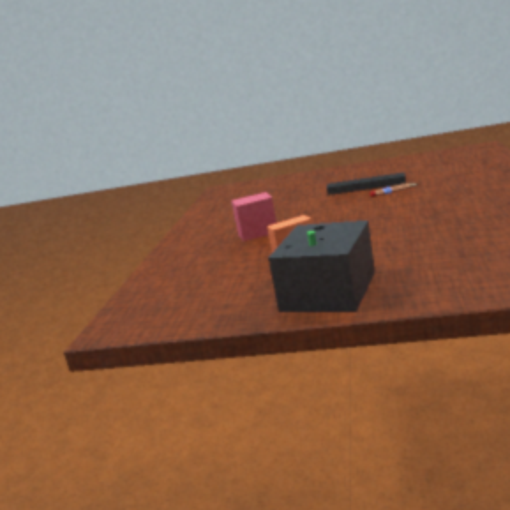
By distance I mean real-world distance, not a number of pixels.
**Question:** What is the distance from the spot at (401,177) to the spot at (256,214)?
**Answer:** 30.8 centimeters

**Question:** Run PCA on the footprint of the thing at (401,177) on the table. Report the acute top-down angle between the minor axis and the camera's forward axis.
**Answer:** 10°

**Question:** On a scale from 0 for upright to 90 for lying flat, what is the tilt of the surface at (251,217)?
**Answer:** 0°

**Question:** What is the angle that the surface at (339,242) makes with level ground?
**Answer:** 0°

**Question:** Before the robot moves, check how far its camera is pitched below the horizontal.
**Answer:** 19°

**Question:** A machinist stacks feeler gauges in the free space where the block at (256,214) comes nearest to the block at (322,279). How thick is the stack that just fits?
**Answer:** 20.5 centimeters

